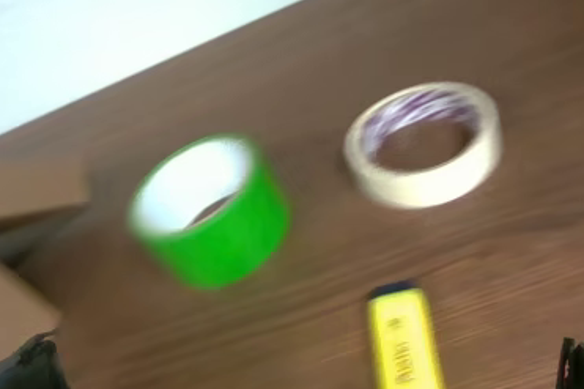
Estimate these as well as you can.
If the robot picked up the green-rimmed tape roll @ <214, 248>, it would carry it to the cream-coloured paper tape roll @ <438, 101> by moving it to the right in the frame.
Sliding the green-rimmed tape roll @ <214, 248> over to the cream-coloured paper tape roll @ <438, 101> would move it in the image in this vertical direction: up.
